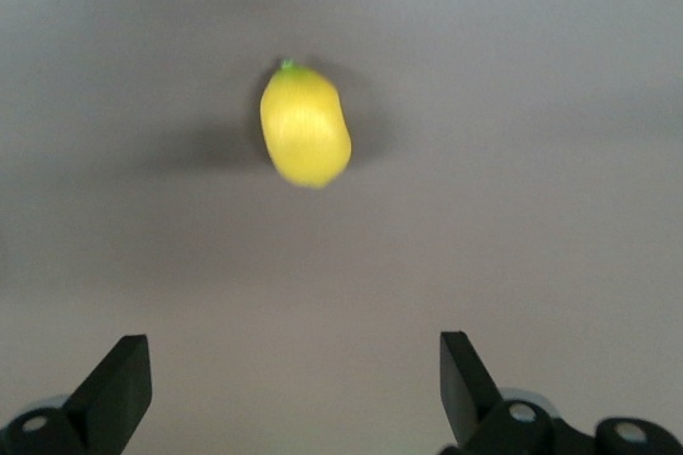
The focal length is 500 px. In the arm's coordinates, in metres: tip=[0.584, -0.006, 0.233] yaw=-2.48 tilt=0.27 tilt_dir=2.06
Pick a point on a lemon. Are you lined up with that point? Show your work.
Lemon: at (307, 137)
Going straight down, the gripper lands at: (322, 143)
Offset right in the image: about -0.010 m
Offset up in the image: about 0.005 m
Image right, in the arm's axes = (cos(yaw), sin(yaw)) = (cos(-2.48), sin(-2.48)) = (-0.789, -0.614)
Image up, in the arm's axes = (-sin(yaw), cos(yaw)) = (0.614, -0.789)
Move = offset right * image right + offset up * image up = -0.010 * (-0.789, -0.614) + 0.005 * (0.614, -0.789) = (0.011, 0.002) m
Target = tip + move = (0.584, -0.006) + (0.011, 0.002) = (0.595, -0.004) m
Length of the move = sqrt(0.011^2 + 0.002^2) = 0.011 m
Lined up (within 0.02 m)? 0.011 < 0.02, so yes
